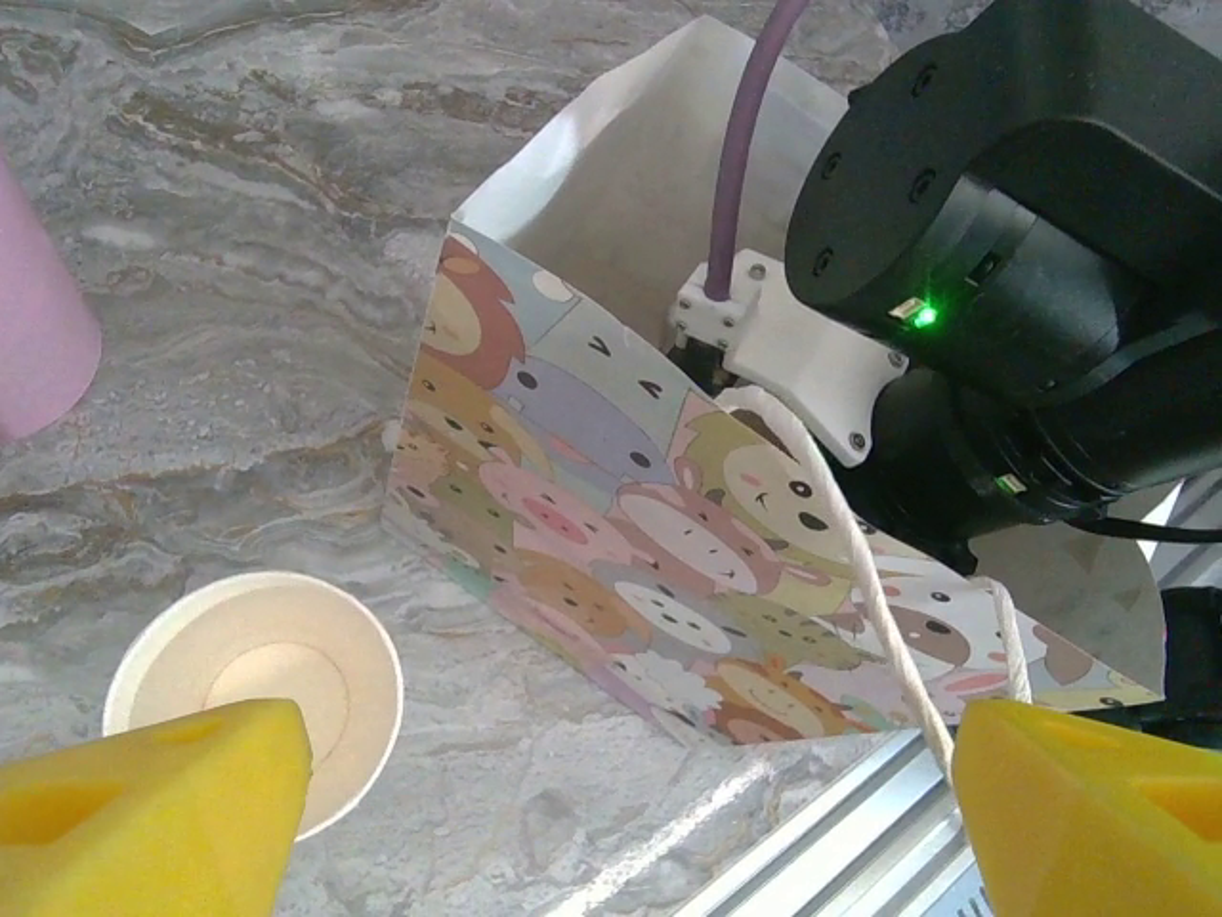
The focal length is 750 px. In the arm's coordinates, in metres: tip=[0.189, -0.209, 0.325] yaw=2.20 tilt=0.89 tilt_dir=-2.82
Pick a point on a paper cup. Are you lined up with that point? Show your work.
Paper cup: pixel (256, 635)
Spot straight below the gripper: (404, 758)
Error right in the picture ≈ -0.070 m
Error up in the picture ≈ 0.048 m
Picture right, in the arm's axes = (cos(yaw), sin(yaw)) = (cos(2.20), sin(2.20)) = (-0.589, 0.808)
Picture up, in the arm's axes = (-sin(yaw), cos(yaw)) = (-0.808, -0.589)
Move = error right × picture right + error up × picture up = -0.070 × (-0.589, 0.808) + 0.048 × (-0.808, -0.589) = (0.002, -0.085) m
Target = tip + move = (0.189, -0.209) + (0.002, -0.085) = (0.191, -0.294) m
Distance to move = √(0.002² + (-0.085)²) = 0.085 m
Lined up (within 0.02 m)? 0.085 ≥ 0.02, so no
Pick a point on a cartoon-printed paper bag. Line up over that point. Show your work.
Cartoon-printed paper bag: pixel (617, 514)
Spot straight below the gripper: (404, 758)
Error right in the picture ≈ 0.042 m
Error up in the picture ≈ 0.072 m
Picture right, in the arm's axes = (cos(yaw), sin(yaw)) = (cos(2.20), sin(2.20)) = (-0.589, 0.808)
Picture up, in the arm's axes = (-sin(yaw), cos(yaw)) = (-0.808, -0.589)
Move = error right × picture right + error up × picture up = 0.042 × (-0.589, 0.808) + 0.072 × (-0.808, -0.589) = (-0.083, -0.008) m
Target = tip + move = (0.189, -0.209) + (-0.083, -0.008) = (0.106, -0.217) m
Distance to move = √((-0.083)² + (-0.008)²) = 0.083 m
Lined up already (within 0.02 m)? 0.083 ≥ 0.02, so no
